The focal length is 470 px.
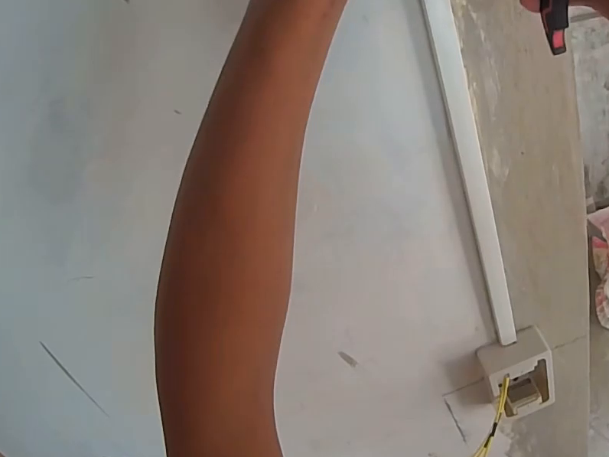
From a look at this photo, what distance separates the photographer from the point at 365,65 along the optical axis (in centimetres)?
32.3

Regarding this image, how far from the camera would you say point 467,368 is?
509 millimetres

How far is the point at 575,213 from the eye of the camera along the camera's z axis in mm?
403

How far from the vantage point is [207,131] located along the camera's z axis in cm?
20.4

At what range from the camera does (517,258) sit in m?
0.428

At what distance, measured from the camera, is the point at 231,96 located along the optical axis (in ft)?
0.629

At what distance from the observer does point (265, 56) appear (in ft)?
0.584
